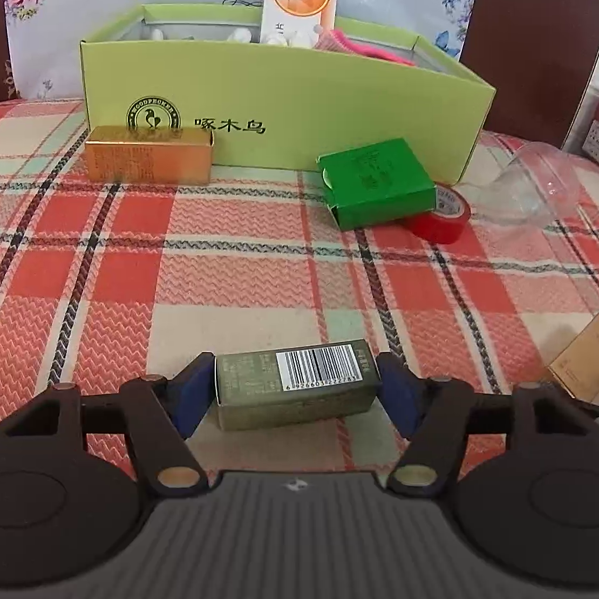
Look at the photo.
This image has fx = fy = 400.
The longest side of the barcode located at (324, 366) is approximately 2.8cm.
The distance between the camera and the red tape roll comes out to 23.9cm.
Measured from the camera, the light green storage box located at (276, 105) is 23.8cm away.
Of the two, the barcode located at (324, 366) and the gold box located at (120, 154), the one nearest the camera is the barcode.
